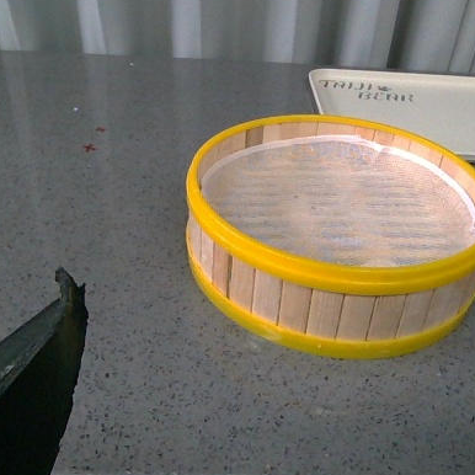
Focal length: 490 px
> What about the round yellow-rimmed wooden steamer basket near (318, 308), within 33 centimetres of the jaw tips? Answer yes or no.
yes
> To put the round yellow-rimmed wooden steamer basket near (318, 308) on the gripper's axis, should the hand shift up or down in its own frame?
down
